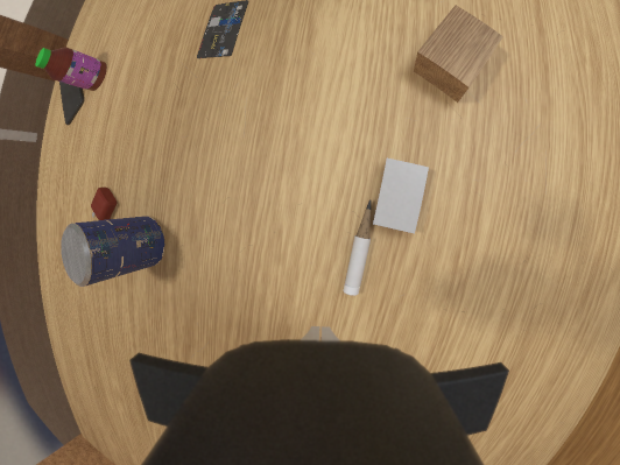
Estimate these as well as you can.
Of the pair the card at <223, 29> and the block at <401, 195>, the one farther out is the card.
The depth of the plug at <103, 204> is 326 mm.
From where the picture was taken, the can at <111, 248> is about 242 mm away.
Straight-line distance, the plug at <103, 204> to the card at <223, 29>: 283 mm.
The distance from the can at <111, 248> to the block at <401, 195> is 286 mm.
